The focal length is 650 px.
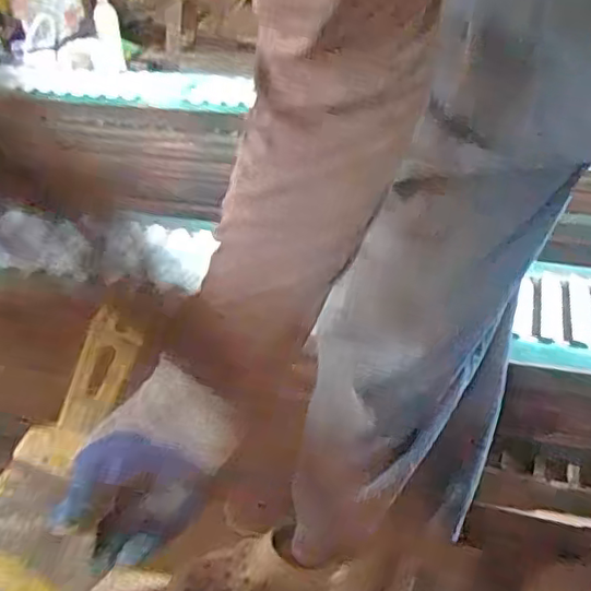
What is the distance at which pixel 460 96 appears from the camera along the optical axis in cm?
45.6

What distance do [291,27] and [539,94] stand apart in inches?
8.41

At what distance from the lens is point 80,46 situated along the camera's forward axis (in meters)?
2.454

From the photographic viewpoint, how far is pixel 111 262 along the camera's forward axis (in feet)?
4.617

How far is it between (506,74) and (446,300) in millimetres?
164

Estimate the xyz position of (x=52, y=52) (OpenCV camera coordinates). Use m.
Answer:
(-0.778, -0.783, 2.353)

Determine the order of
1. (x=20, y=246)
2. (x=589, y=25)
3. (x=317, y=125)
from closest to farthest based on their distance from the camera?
(x=317, y=125), (x=589, y=25), (x=20, y=246)

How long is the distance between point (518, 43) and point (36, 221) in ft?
3.373

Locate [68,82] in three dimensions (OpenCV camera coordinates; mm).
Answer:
(-736, -694, 2362)

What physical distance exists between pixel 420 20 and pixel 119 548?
359 mm

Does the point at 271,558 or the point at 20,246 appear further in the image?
the point at 20,246

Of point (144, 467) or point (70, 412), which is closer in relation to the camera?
point (144, 467)

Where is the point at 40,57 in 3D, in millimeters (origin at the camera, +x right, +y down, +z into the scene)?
(-818, -769, 2359)

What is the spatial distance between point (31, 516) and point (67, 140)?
1.148 m

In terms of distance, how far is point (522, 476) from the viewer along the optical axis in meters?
0.737

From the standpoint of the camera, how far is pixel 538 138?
1.483 feet

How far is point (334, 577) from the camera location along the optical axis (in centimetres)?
73.4

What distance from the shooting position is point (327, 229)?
37.4 centimetres

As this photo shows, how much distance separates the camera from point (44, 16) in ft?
8.351

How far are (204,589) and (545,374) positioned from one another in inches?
18.78

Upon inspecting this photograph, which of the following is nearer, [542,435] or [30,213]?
[542,435]

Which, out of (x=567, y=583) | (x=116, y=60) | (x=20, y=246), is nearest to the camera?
(x=567, y=583)

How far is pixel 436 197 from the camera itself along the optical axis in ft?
1.557
